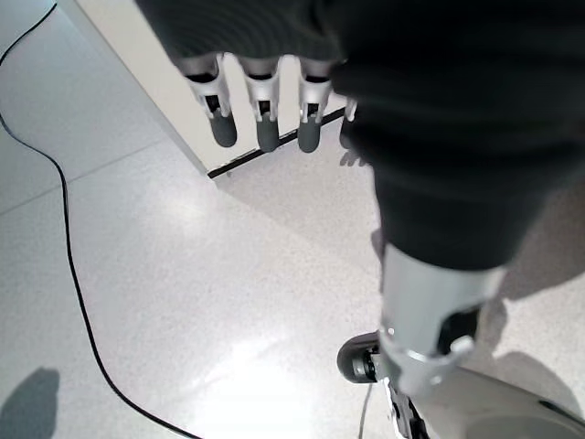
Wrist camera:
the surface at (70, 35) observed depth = 80.9 cm
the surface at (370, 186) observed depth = 56.2 cm
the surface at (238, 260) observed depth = 54.7 cm
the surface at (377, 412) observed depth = 44.4 cm
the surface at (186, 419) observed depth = 47.6 cm
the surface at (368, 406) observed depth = 44.8 cm
